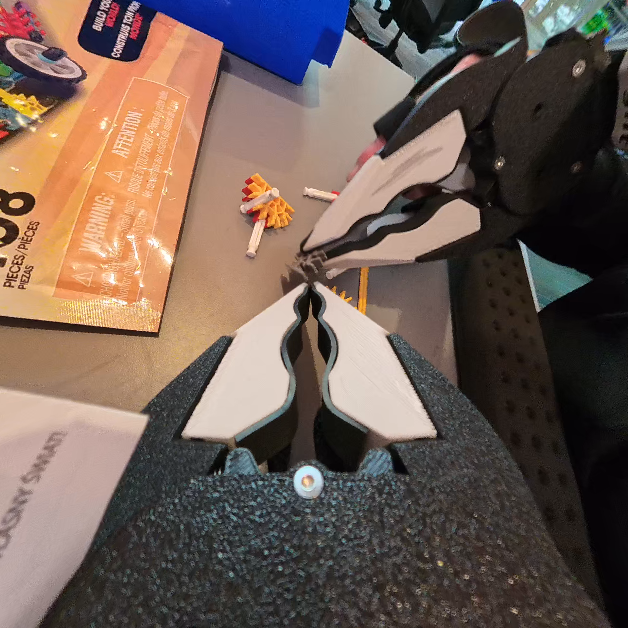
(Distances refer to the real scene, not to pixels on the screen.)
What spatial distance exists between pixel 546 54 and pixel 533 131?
0.03m

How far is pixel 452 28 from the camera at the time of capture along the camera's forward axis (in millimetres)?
1443

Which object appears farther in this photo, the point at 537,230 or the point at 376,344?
the point at 537,230

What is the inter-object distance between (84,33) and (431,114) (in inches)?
8.60

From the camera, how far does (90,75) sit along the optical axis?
6.19 inches

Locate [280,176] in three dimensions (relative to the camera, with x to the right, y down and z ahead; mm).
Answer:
(-26, -109, 209)

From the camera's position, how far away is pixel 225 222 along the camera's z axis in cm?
17.5

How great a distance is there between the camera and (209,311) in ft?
0.50

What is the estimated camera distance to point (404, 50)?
6.973 ft

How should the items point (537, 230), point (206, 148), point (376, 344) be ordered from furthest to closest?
1. point (537, 230)
2. point (206, 148)
3. point (376, 344)

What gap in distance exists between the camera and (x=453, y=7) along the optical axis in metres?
1.27

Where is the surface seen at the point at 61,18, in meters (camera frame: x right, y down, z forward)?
(-0.155, -0.182, 0.162)

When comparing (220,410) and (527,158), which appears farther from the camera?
(527,158)

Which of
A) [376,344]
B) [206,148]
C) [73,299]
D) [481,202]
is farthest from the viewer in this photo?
[206,148]

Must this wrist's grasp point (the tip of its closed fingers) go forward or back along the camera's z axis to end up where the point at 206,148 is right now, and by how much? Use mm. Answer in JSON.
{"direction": "forward", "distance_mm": 37}

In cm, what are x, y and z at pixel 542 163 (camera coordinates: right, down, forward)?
(11.9, -7.9, 13.7)

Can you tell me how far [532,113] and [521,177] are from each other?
1.10 inches

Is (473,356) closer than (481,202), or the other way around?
(481,202)

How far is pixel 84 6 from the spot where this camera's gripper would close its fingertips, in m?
0.23

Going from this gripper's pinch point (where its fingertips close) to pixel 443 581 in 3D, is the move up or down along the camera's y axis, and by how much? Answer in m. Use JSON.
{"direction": "down", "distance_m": 0.056}

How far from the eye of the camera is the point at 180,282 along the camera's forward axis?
0.494 feet

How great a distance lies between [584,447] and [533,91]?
0.25m

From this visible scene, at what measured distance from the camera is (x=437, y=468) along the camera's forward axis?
0.187 ft

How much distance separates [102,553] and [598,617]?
0.08 meters

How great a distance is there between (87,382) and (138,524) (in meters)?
0.10

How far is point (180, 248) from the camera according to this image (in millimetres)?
157

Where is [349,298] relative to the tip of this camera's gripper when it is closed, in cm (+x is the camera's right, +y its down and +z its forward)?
(2.6, 0.4, 3.9)
